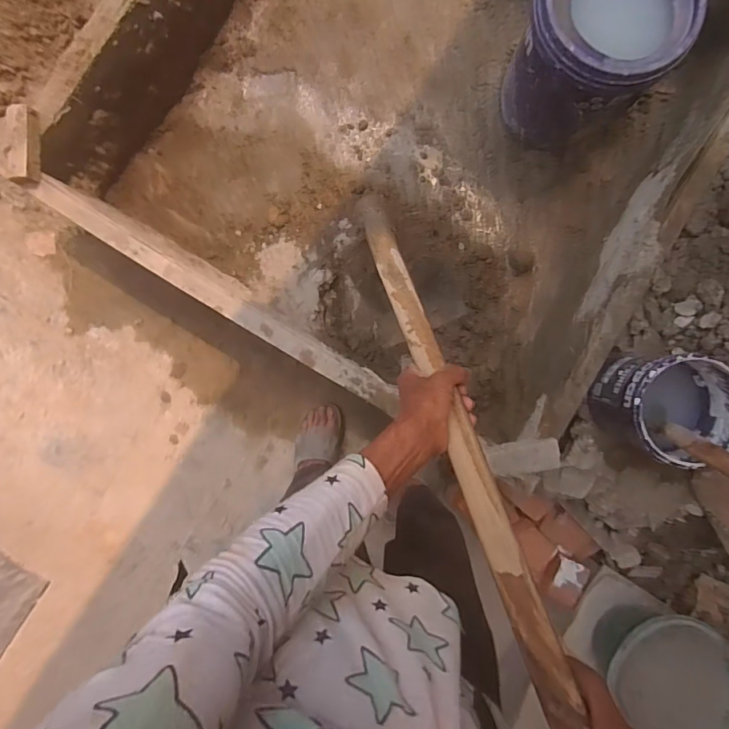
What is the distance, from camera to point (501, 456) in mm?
874

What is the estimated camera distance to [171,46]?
3.233 ft

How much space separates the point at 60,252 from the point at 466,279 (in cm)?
101.4

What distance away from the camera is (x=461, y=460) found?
1.560 ft

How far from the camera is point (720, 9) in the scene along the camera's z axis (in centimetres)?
95.8

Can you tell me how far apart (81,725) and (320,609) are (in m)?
0.221

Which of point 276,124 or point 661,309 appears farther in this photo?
point 276,124

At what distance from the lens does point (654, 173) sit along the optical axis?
3.356ft

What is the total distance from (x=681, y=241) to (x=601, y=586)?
78.1 cm

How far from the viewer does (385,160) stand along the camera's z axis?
116.6 centimetres

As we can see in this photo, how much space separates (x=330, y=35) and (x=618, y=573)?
4.861 ft

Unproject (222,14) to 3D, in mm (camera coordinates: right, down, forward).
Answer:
(-345, -853, 1070)

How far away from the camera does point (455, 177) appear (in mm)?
1165

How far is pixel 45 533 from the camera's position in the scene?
1186mm

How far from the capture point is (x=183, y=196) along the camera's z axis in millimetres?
1140

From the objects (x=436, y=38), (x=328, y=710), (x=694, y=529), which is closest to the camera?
(x=328, y=710)

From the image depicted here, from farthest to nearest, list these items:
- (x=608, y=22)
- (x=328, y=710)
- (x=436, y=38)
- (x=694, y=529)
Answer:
(x=436, y=38) → (x=694, y=529) → (x=608, y=22) → (x=328, y=710)

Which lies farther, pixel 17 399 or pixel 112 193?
pixel 17 399

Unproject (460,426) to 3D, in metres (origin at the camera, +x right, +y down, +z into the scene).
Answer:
(0.103, 0.064, 0.497)

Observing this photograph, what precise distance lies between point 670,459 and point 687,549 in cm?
45.4

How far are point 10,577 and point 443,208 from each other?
56.06 inches

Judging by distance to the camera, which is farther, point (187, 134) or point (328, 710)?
point (187, 134)

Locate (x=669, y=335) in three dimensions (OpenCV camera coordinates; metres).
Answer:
(0.598, -0.060, 0.891)
